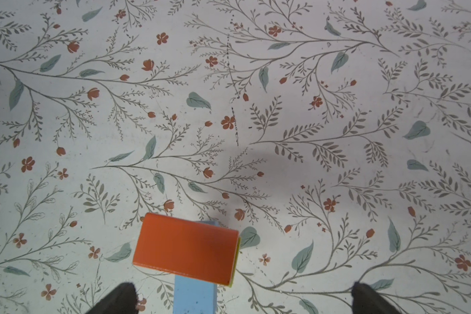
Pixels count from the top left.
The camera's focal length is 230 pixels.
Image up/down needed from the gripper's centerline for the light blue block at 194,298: Down
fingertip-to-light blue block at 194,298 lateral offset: Left 33 millimeters
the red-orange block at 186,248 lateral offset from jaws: Left 34 millimeters
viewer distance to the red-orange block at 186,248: 134 millimeters
